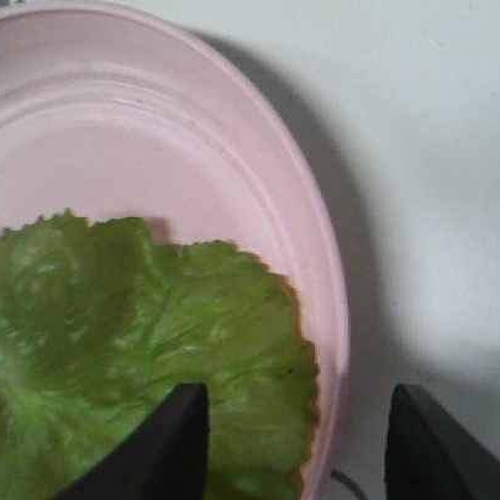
What distance separates the round pink plate seen at (x=88, y=108) from the camera? Roughly is fine.
Answer: Roughly 21 centimetres.
Which way, and how far, should the hand shift sideways to be centered on the round pink plate seen at (x=88, y=108)? Roughly is fine.
Answer: Left by 7 centimetres.
